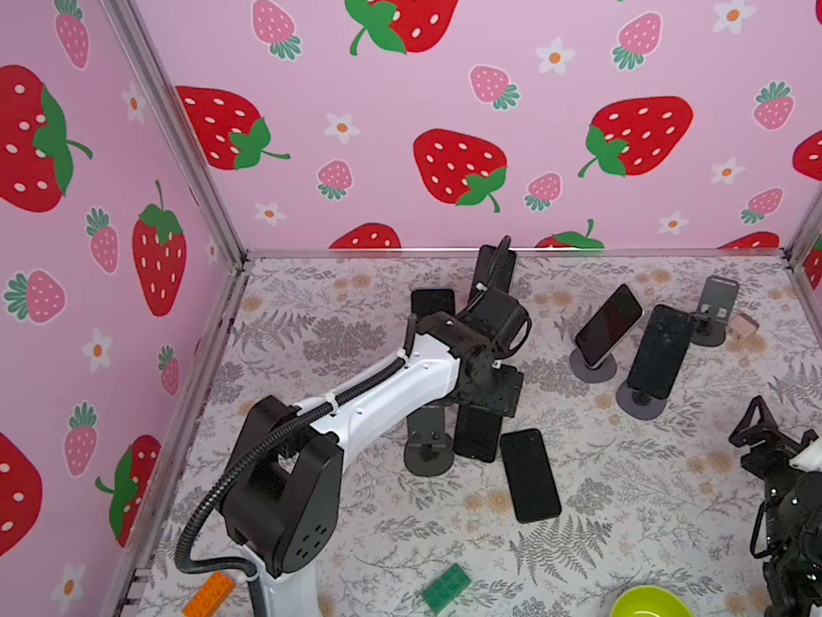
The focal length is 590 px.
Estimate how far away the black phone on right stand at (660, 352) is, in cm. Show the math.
Physical size ~ 15.2 cm
Endpoints: (646, 397), (675, 308)
Size in the image = sqrt((675 - 646)**2 + (397 - 308)**2) = 94 px
Distance = focal length * physical size / size in the image = 590 * 15.2 / 94 = 95.4 cm
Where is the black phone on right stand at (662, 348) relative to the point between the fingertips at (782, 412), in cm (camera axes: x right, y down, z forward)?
-13.4, -8.3, 11.1
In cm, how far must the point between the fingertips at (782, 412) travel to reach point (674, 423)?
19.4
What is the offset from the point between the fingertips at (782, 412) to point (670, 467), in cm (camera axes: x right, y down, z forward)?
-12.2, 10.6, 11.0
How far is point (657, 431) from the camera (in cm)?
97.9
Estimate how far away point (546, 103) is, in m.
1.015
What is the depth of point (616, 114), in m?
1.037
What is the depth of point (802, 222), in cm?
121.0
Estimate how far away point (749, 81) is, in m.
0.985
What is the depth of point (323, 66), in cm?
95.5
